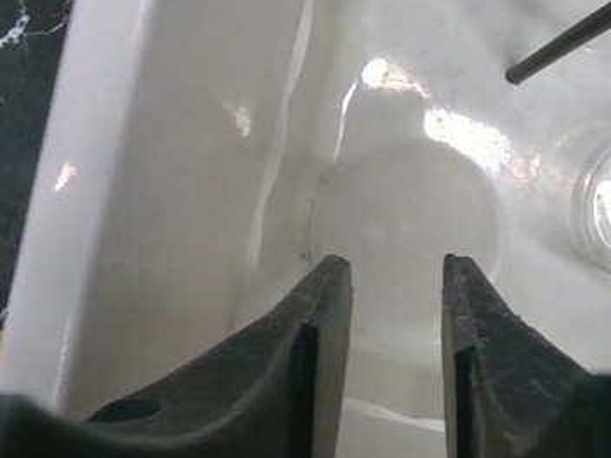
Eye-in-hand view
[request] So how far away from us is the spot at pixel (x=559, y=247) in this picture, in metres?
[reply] 0.249 metres.
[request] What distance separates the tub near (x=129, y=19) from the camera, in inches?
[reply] Depth: 4.3 inches.
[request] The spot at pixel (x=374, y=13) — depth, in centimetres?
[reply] About 24.4 centimetres from the camera.
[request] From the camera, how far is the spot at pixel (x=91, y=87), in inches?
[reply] Around 4.4 inches.
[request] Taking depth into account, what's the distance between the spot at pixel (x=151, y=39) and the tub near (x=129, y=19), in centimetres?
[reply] approx 0.4 centimetres
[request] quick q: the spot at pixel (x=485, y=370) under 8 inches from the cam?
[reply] yes
